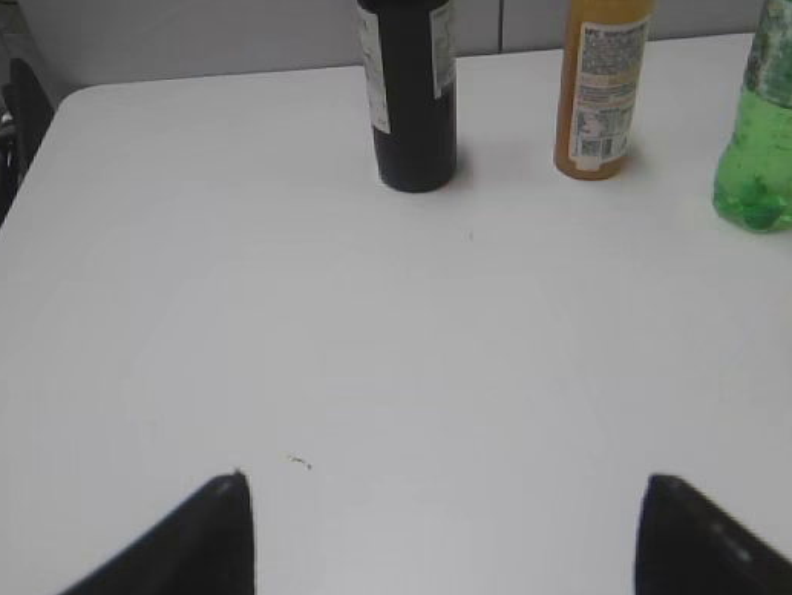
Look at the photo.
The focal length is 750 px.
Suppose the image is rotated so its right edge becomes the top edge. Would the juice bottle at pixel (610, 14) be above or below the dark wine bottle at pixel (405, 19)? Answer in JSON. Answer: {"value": "above"}
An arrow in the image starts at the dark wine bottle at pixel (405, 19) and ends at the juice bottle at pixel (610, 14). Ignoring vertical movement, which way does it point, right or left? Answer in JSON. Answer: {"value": "right"}
